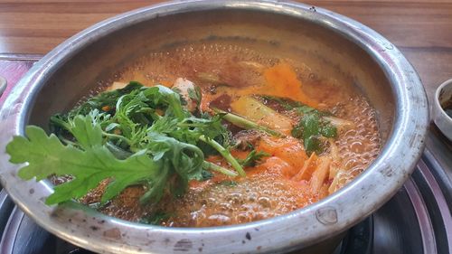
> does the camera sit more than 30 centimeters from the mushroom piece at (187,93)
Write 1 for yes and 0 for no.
1
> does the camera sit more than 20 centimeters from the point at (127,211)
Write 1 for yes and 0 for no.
1
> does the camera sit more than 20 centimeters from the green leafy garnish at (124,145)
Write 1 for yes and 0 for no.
1
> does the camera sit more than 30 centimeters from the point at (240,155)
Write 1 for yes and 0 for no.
1
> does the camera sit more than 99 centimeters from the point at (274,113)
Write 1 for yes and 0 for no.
0
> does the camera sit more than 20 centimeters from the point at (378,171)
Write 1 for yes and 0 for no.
1
